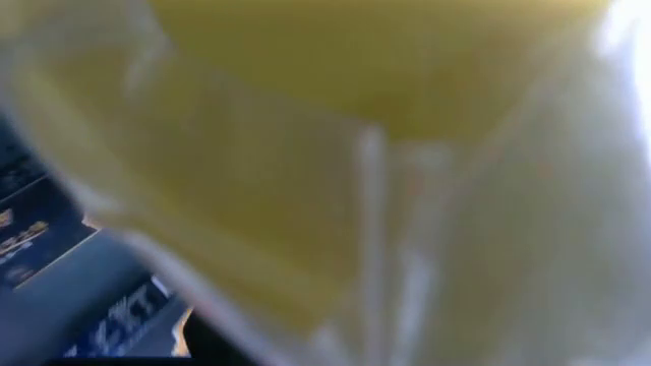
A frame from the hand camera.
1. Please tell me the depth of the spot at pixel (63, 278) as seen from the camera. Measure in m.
about 0.346 m
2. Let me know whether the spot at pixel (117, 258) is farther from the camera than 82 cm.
no
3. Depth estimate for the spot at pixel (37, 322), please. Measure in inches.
about 12.6 in
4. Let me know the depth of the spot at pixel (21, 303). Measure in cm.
about 33.0 cm
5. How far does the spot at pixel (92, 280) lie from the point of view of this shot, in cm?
about 34.6 cm
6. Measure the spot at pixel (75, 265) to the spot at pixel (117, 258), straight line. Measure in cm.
about 4.4 cm
